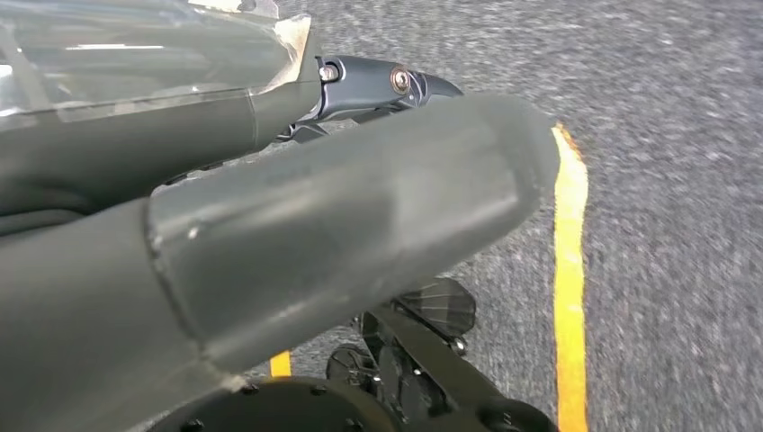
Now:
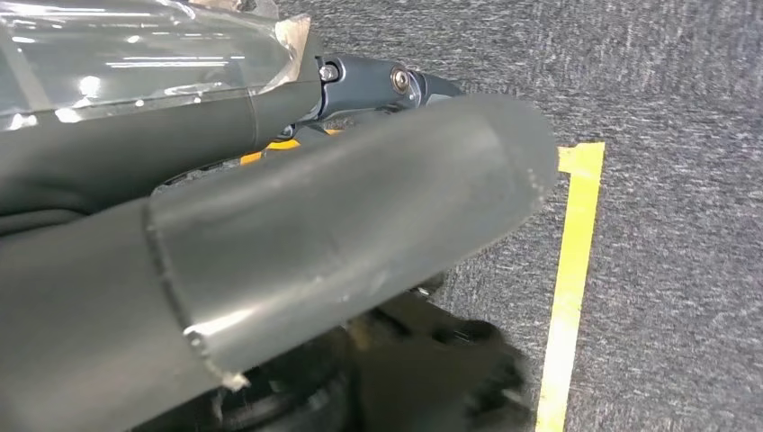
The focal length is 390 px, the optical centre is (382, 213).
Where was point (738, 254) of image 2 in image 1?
out of view
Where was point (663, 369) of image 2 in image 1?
out of view
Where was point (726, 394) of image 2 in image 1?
out of view
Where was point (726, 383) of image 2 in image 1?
out of view
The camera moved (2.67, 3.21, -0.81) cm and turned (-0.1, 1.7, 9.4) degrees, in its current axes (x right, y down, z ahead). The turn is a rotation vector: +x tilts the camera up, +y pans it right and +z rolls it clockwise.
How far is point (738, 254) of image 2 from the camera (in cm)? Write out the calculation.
In image 1: out of view, so can't triangulate
Depth by eye ≈ 51.8 cm
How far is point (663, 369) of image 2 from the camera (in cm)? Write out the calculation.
In image 1: out of view, so can't triangulate
Depth by eye ≈ 55.4 cm
